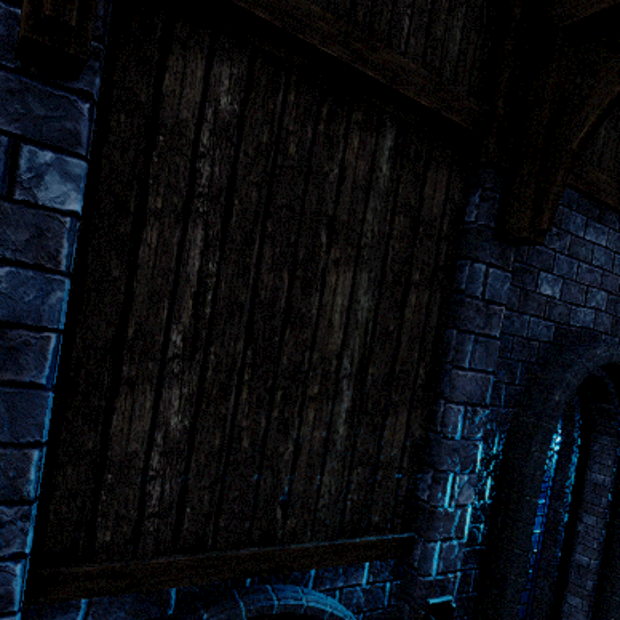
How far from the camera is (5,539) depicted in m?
1.92

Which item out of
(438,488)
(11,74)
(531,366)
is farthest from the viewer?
(531,366)

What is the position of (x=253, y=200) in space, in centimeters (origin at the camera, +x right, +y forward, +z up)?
(-32, 274, 57)

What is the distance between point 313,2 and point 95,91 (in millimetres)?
1316

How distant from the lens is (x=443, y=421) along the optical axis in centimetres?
361

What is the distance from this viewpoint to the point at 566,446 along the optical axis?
534 cm

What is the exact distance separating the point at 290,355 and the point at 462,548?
81.9 inches

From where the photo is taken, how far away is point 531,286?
4.17 metres

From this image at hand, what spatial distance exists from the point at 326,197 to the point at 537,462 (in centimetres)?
252

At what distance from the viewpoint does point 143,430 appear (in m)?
2.40

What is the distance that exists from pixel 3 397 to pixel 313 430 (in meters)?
1.74

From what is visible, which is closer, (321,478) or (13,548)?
(13,548)

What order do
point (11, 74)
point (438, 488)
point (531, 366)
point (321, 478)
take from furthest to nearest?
1. point (531, 366)
2. point (438, 488)
3. point (321, 478)
4. point (11, 74)

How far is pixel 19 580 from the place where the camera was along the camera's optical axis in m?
1.95

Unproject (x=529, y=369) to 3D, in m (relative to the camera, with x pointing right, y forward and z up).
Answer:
(1.69, 4.23, -0.49)

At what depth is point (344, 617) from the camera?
3.14 m

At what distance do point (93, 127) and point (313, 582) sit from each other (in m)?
2.86

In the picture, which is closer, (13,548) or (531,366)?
(13,548)

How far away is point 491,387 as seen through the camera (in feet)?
12.6

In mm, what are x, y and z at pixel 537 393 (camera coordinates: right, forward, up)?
(1706, 4123, -665)

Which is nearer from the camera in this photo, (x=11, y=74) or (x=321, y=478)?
(x=11, y=74)

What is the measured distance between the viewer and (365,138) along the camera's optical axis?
3184 mm

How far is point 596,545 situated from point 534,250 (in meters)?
2.94
